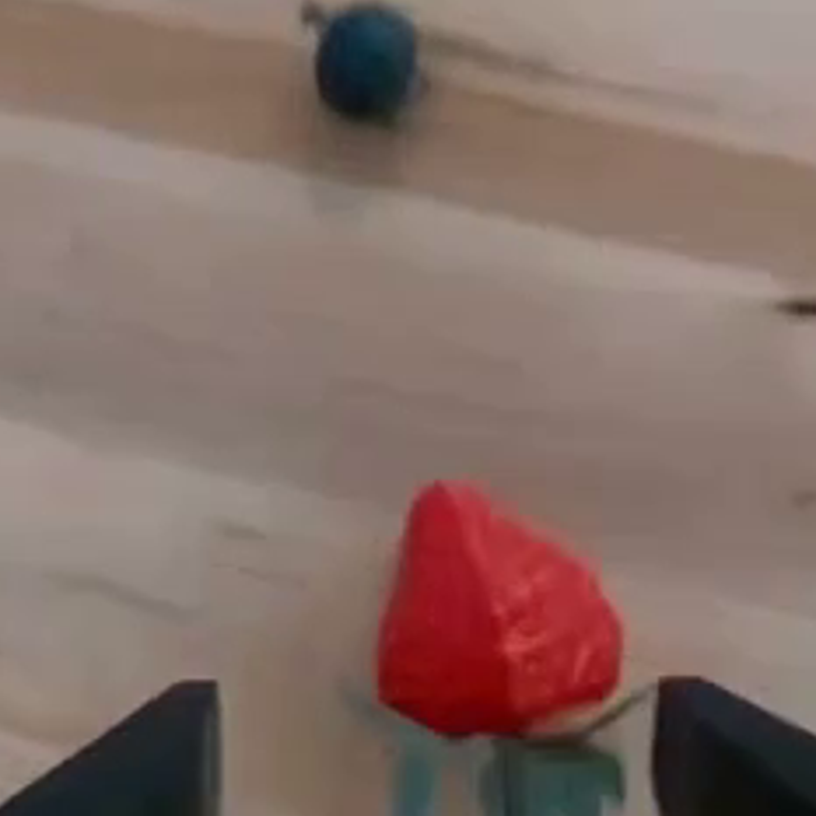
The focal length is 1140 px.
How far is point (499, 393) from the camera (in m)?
0.16
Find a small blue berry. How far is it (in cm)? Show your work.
Position in the image: (365, 57)
Endpoints: (360, 1), (360, 120)
Span in the image = 120 - 1 = 119 px
Actual span: about 1.6 cm
Depth = focal length * actual span / span in the image = 1140 * 1.6 / 119 = 15.3 cm
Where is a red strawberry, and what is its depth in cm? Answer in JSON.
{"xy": [499, 614], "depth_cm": 13.7}
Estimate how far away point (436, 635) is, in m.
0.14
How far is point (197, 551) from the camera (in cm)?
16.6
